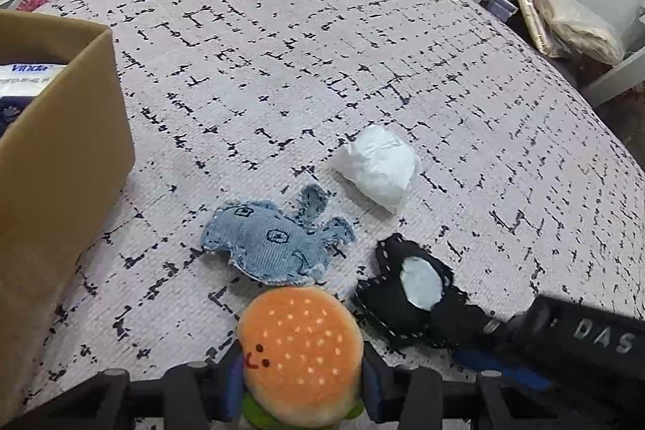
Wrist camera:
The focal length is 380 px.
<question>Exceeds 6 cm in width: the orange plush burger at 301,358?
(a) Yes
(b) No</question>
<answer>(b) No</answer>
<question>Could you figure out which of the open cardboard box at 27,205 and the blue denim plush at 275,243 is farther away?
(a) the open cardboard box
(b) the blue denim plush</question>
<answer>(b) the blue denim plush</answer>
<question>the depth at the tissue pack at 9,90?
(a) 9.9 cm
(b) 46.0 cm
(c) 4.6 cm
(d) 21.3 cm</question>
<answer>(a) 9.9 cm</answer>
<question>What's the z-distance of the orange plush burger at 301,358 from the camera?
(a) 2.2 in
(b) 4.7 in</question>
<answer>(b) 4.7 in</answer>
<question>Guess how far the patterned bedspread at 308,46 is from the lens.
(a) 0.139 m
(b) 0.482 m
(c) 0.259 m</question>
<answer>(c) 0.259 m</answer>
